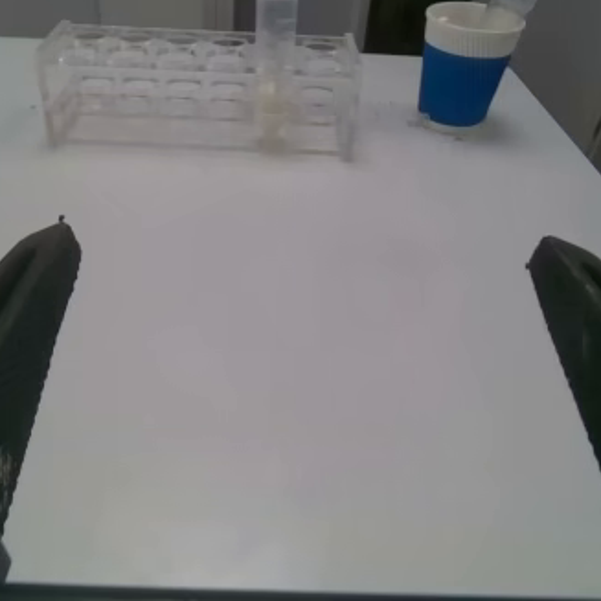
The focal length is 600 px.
How wide do my fingers need to spread to hold the cup seen at 469,46? A rough figure will do.
6 centimetres.
Camera-to-cup seen at 469,46 range? A rough figure will do.
46 centimetres.
Along whichever side is longest, how long is the cup seen at 469,46? A rough figure will do.
11 centimetres.
